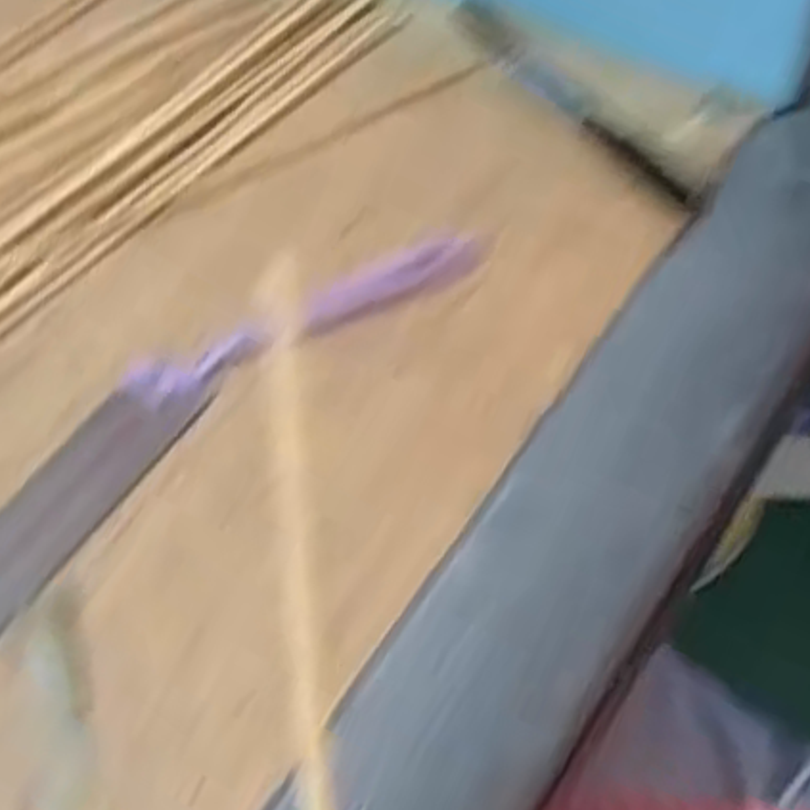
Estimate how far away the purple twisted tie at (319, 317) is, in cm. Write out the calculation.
Opposite edges: (129, 397), (479, 242)
True span: about 12.5 cm
Span in the image = sqrt((479 - 129)^2 + (397 - 242)^2) = 383 px
Focal length: about 1190 px
Distance from the camera = focal length * true span / span in the image = 1190 * 12.5 / 383 = 38.8 cm
